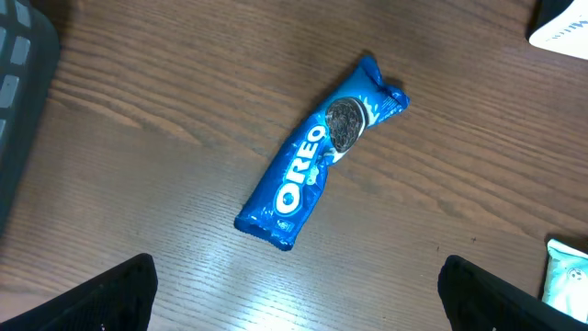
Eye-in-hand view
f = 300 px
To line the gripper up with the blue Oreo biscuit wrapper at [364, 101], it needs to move fifty-nine millimetres right.
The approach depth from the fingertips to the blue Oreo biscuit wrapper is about one hundred eighty-nine millimetres.
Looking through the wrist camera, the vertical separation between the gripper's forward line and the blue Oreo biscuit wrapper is eight millimetres up.
